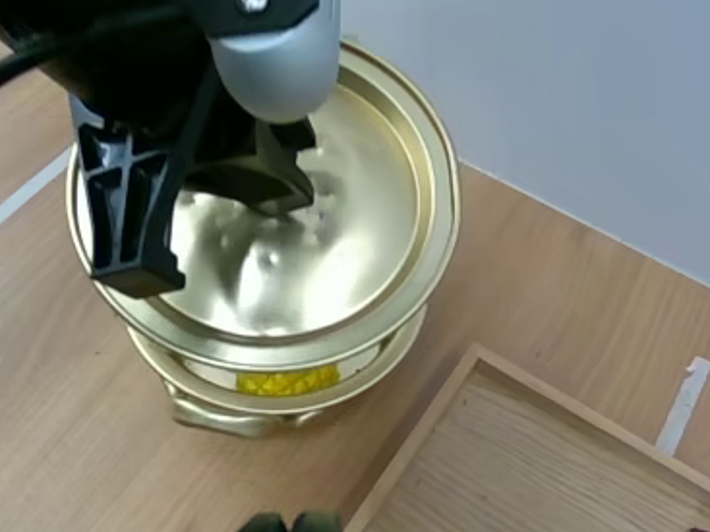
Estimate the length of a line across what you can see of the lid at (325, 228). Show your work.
Real size ≈ 15.5 cm
Endpoints: (186, 355), (440, 125)
Size in pixels = √((440 − 186)² + (355 − 125)²) = 343 px
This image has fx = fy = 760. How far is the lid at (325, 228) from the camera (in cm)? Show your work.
Distance from the camera = focal length × real size / size in pixels = 760 × 15.5 / 343 = 34.3 cm
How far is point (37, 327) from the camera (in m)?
0.460
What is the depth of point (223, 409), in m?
0.349
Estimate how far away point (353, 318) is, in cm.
32.1
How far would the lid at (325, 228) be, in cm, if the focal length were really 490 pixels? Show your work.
Distance from the camera = focal length × real size / size in pixels = 490 × 15.5 / 343 = 22.1 cm
